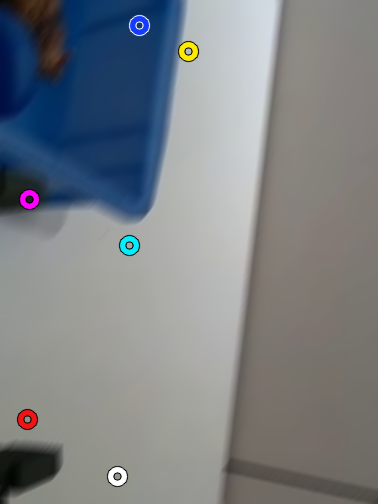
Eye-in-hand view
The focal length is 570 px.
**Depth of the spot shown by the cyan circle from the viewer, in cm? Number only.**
42.1

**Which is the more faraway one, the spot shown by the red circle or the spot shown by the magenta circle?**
spot shown by the red circle

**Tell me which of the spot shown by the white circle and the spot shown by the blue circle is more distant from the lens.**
spot shown by the white circle

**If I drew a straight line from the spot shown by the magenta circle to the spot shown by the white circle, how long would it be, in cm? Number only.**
29.7

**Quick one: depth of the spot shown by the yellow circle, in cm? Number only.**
48.4

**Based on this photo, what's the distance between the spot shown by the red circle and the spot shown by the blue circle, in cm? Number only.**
24.4

